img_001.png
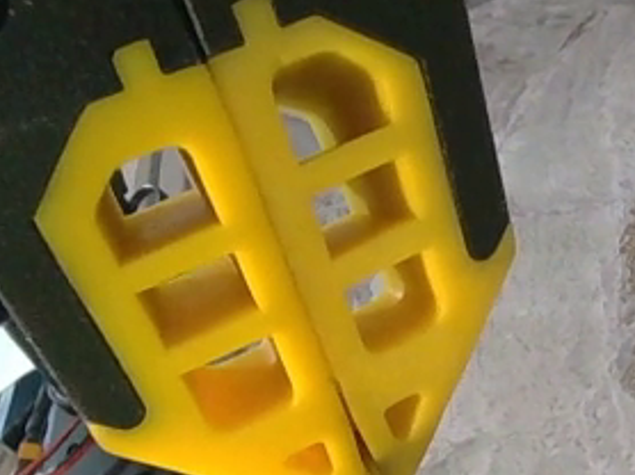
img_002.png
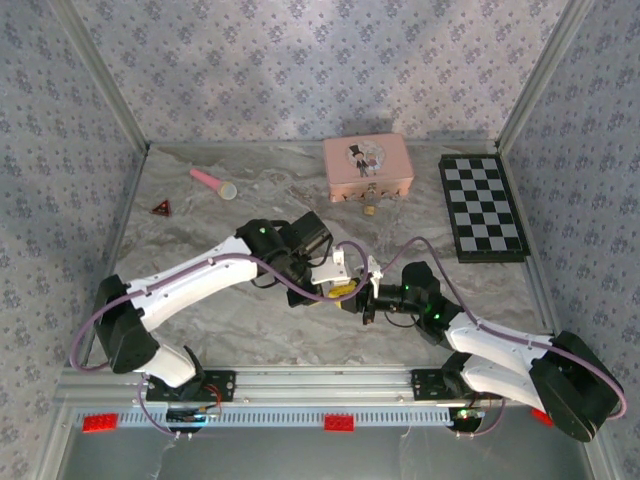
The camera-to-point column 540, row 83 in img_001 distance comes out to 20.5 in.
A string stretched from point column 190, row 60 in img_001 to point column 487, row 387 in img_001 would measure 11.5 in.
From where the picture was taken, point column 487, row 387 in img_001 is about 13.6 in away.
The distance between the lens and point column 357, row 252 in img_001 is 3.4 in.
